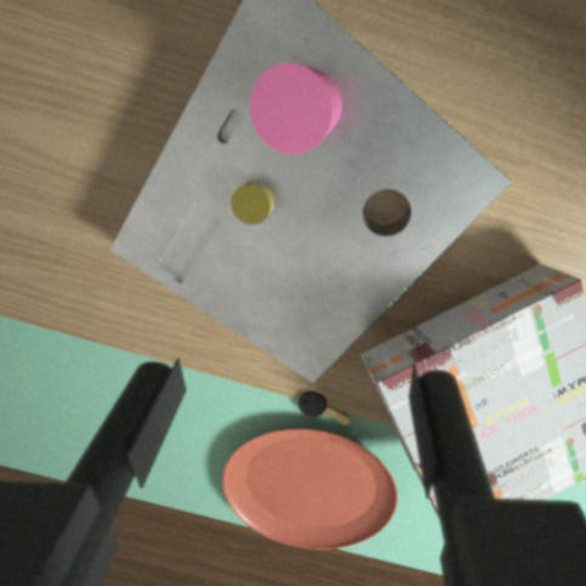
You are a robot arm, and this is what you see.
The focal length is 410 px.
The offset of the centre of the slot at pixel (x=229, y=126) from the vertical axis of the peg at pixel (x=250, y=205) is 0.041 meters.
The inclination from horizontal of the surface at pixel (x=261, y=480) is 0°.
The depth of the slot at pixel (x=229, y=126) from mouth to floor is 0.007 meters.
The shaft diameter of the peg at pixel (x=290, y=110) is 0.032 meters.
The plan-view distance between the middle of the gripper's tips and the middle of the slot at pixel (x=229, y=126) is 0.078 meters.
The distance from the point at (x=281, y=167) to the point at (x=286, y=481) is 0.280 meters.
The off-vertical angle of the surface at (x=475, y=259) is 90°.
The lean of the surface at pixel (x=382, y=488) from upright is 66°.
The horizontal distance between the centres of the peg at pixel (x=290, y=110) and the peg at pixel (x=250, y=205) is 0.060 meters.
